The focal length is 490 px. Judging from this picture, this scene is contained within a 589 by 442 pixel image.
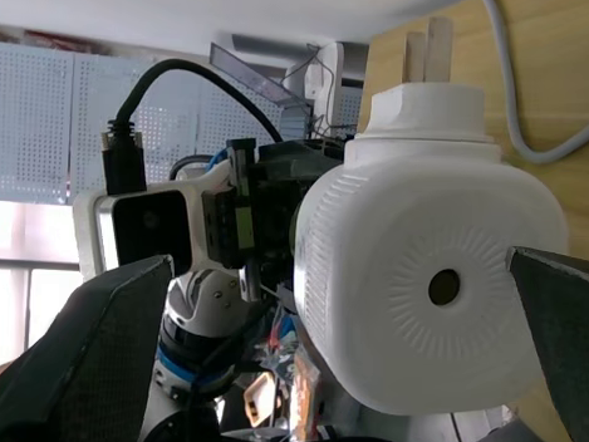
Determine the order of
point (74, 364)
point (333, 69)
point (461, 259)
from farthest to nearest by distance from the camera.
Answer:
point (333, 69) > point (461, 259) > point (74, 364)

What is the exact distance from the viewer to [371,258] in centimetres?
10.3

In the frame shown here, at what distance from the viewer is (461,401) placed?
4.53 inches

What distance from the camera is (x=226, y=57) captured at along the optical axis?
40.40 inches

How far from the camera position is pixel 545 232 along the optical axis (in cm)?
10.5

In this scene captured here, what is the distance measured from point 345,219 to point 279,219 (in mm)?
128

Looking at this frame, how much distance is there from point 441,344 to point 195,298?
23.7 cm

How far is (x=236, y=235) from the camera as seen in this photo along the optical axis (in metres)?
0.225

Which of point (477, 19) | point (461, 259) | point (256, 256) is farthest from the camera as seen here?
point (477, 19)

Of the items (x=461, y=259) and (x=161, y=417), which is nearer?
(x=461, y=259)

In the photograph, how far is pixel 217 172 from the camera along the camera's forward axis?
0.249 metres

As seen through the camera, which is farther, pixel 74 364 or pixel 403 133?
pixel 403 133

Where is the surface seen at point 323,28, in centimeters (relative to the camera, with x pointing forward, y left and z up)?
(76.0, -4.4, 29.9)

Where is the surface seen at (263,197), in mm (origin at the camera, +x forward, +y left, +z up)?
(228, 15, 10)

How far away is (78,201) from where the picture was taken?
21.7 centimetres

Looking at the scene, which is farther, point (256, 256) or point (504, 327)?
point (256, 256)

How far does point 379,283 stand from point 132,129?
16.3 centimetres

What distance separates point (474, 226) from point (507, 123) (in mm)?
287

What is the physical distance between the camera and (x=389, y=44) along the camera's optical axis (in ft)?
1.969

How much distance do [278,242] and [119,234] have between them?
0.070 meters

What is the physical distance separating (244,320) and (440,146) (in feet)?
0.867

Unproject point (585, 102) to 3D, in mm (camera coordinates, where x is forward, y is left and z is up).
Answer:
(297, -179, 73)

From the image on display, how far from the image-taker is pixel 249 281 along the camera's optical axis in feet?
0.766
